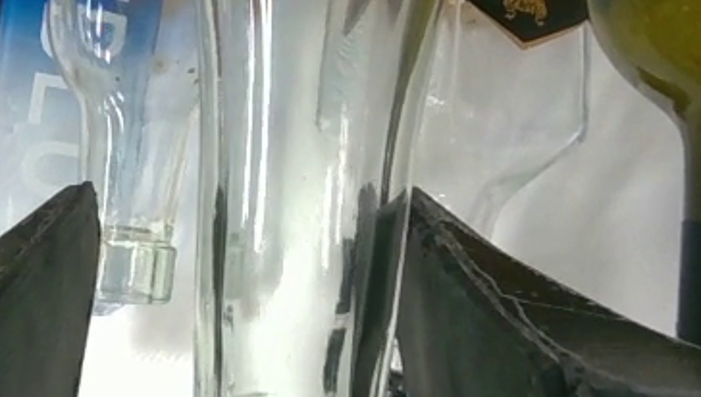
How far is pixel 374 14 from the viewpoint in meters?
0.123

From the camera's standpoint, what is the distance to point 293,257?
12.5 cm

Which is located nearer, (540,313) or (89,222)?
(540,313)

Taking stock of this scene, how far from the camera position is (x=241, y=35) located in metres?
0.122

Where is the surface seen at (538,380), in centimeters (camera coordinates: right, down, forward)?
(1.6, 1.6, 7.7)

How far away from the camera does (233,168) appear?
12.5 cm

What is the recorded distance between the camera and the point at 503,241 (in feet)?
1.096

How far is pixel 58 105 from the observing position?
11.08 inches

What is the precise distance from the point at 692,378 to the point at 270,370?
0.068 meters

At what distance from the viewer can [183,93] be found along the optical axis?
22.9 cm

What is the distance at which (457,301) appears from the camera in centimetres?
10.2

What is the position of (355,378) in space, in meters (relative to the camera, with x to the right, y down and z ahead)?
(0.000, 0.027, 0.130)

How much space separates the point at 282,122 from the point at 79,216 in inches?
1.39

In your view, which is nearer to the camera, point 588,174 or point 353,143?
point 353,143

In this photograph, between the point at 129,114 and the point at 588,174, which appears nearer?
the point at 129,114

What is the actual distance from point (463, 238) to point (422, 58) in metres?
0.031

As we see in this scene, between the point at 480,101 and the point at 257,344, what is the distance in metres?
0.132

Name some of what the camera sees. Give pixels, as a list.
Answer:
- clear wine bottle (284, 27)
